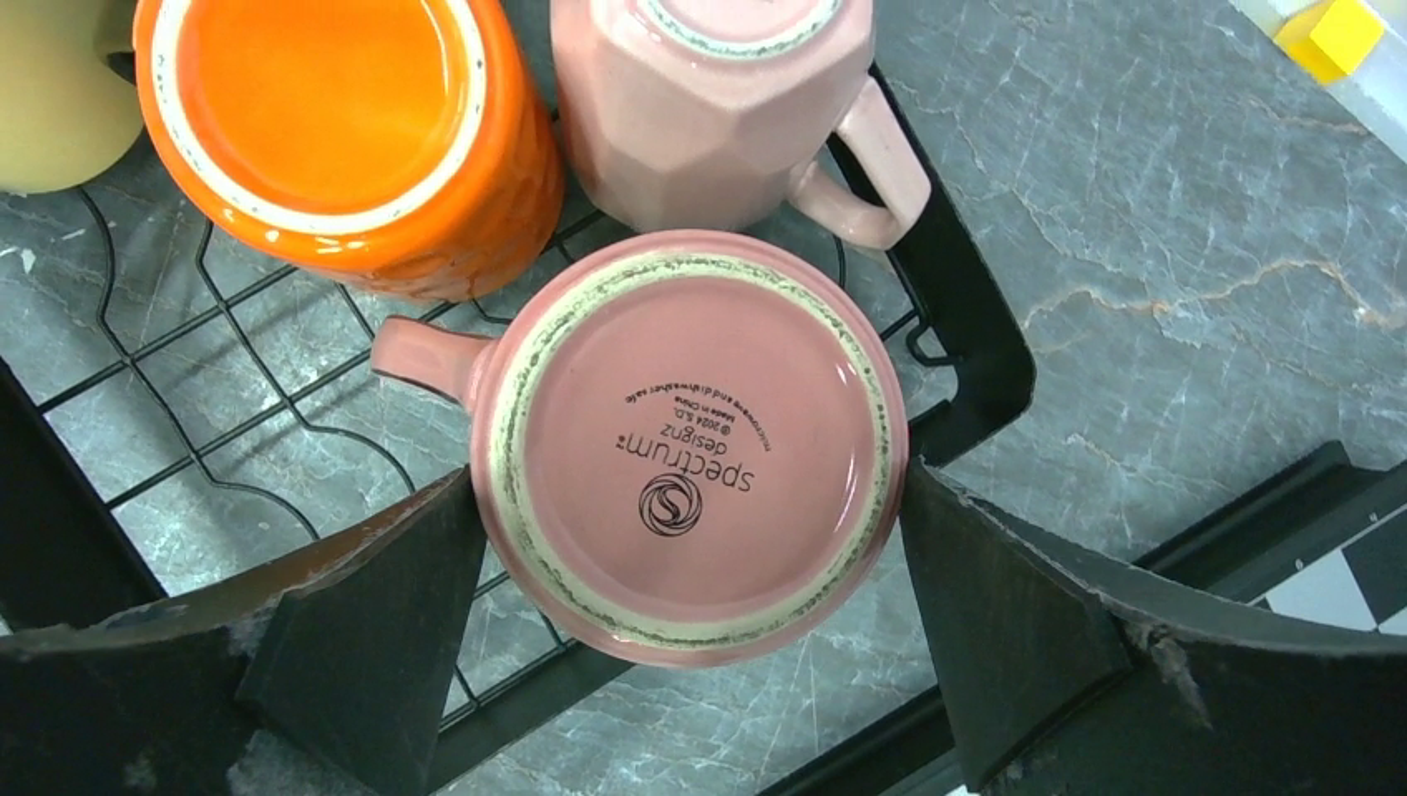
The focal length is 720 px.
the mug located at (681, 398) to the pink cup located at (710, 87) dist:
6.3 centimetres
breadth of the mug located at (681, 398):
8.0 centimetres
measured depth of the mug located at (681, 398):
13.1 centimetres
